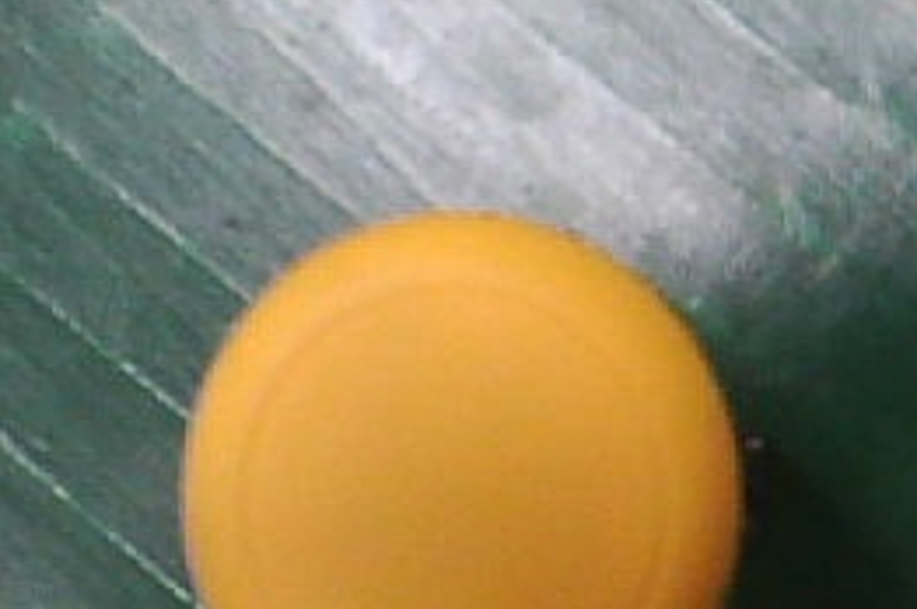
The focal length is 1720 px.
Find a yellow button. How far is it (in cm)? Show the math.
Position in the image: (467, 488)
Opposite edges: (183, 500), (740, 500)
Size in pixels = 740 − 183 = 557 px
Physical size ≈ 3.8 cm
Distance = focal length × physical size ÷ size in pixels = 1720 × 3.8 ÷ 557 = 11.7 cm
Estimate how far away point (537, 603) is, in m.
0.113
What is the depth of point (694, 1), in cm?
19.0
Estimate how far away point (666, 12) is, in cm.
19.0
